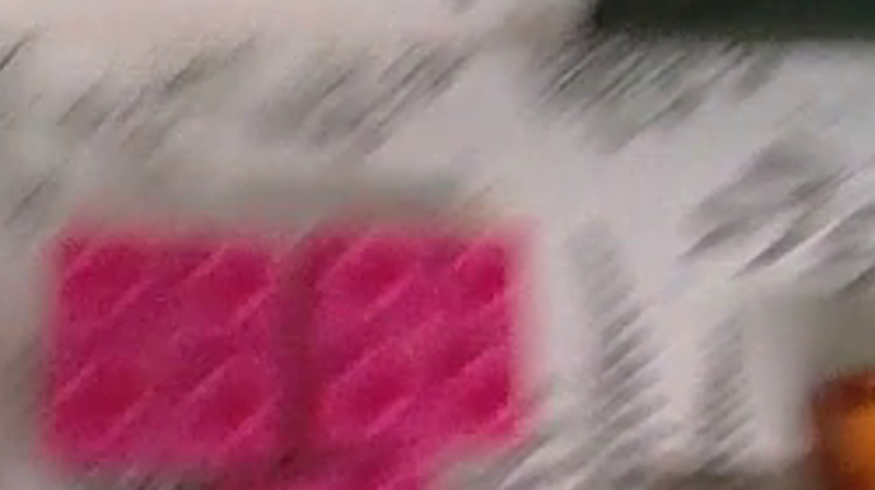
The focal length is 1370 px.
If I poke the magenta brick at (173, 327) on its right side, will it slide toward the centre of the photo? No.
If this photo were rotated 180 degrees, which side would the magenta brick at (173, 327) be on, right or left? Right.
